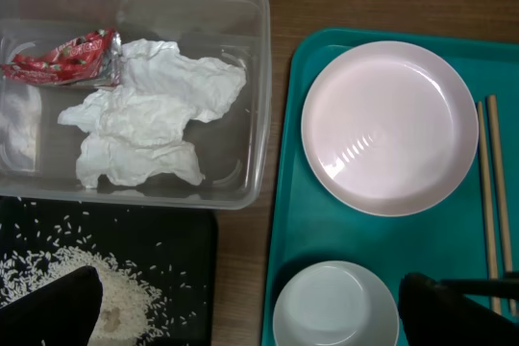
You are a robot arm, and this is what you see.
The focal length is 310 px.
### Do you know how far the fingertips are from the teal tray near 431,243, in cm? Format: JSON
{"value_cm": 32.4}

### How far does the TCP still need to travel forward to reach the level of the red wrapper, in cm? Format: JSON
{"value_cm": 26.3}

### Is the plate near 390,134 on the gripper's right or left side? Format: JSON
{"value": "right"}

### Where do I need to move, side to side and up and down, to be pointing at the red wrapper, in cm? Format: JSON Positive means left and down.
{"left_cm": 17.5, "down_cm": -3.4}

### Is the plate near 390,134 beyond where the jaws end up after a 21 cm advance along their pointing direction? Format: JSON
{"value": true}

